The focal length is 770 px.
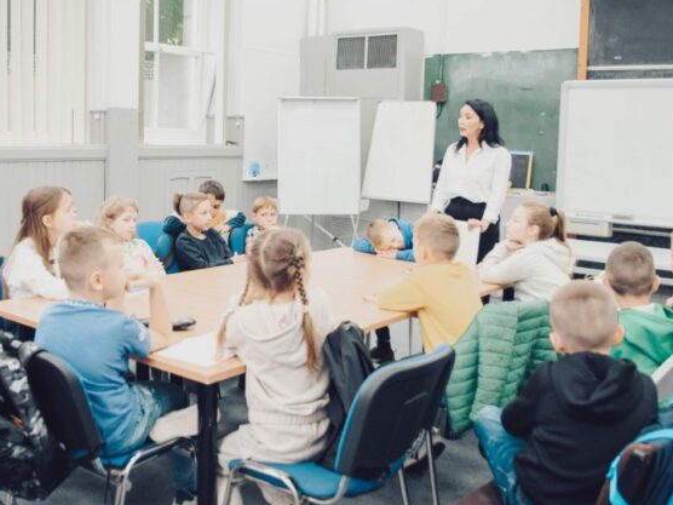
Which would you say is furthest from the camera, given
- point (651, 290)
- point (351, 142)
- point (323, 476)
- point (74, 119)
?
point (351, 142)

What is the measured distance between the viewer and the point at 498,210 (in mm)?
4411

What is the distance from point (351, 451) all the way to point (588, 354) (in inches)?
23.5

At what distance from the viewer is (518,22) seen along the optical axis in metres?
6.32

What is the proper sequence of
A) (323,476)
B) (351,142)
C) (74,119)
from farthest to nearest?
(351,142) → (74,119) → (323,476)

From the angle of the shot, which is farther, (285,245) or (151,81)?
(151,81)

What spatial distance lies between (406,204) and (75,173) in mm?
2811

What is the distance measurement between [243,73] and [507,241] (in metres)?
3.82

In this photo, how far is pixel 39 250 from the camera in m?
2.91

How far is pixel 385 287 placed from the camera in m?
3.29

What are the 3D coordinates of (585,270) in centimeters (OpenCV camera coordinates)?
(162, 11, 518)

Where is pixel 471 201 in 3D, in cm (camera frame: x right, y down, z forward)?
(78, -30, 453)

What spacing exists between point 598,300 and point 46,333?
4.73ft

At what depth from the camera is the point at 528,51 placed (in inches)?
246

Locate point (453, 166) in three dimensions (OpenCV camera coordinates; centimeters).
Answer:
(68, -51, 456)

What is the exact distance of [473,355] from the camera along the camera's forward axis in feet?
7.96

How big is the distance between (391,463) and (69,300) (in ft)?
3.27

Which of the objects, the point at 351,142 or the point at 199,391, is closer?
the point at 199,391

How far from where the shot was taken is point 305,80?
23.6ft

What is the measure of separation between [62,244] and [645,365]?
5.68 ft

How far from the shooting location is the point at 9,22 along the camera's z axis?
5055 millimetres

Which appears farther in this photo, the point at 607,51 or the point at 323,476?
the point at 607,51

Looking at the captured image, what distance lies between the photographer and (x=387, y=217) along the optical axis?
683cm
